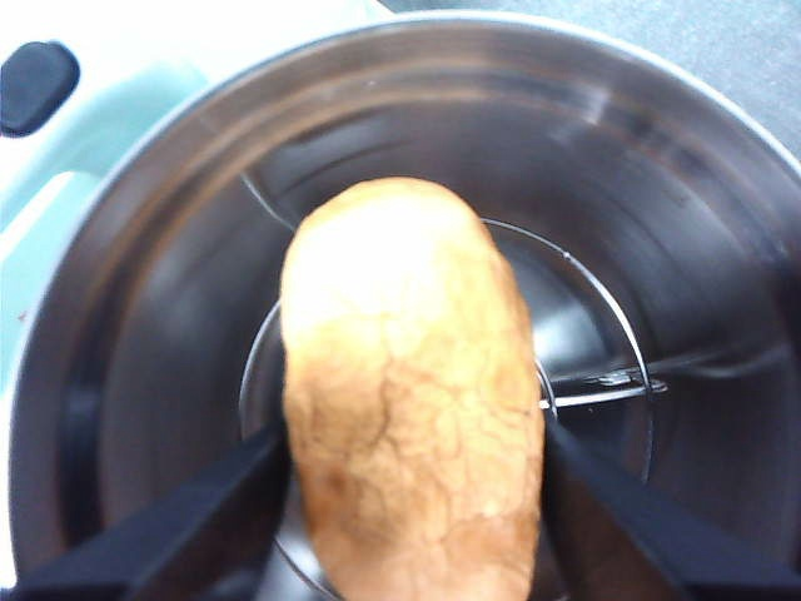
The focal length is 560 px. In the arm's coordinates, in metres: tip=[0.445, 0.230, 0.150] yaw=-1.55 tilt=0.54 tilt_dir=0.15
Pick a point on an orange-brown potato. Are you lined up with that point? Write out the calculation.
Orange-brown potato: pixel (407, 401)
Spot straight below the gripper: (415, 434)
Gap right in the picture ≈ 0.001 m
Gap up in the picture ≈ 0.008 m
Picture right, in the arm's axes = (cos(yaw), sin(yaw)) = (cos(-1.55), sin(-1.55)) = (0.021, -1.000)
Picture up, in the arm's axes = (-sin(yaw), cos(yaw)) = (1.000, 0.021)
Move = gap right × picture right + gap up × picture up = 0.001 × (0.021, -1.000) + 0.008 × (1.000, 0.021) = (0.008, -0.001) m
Goal = tip + move = (0.445, 0.230) + (0.008, -0.001) = (0.453, 0.229) m
Length of the move = √(0.008² + (-0.001)²) = 0.008 m
Lined up (within 0.02 m)? 0.008 < 0.02, so yes
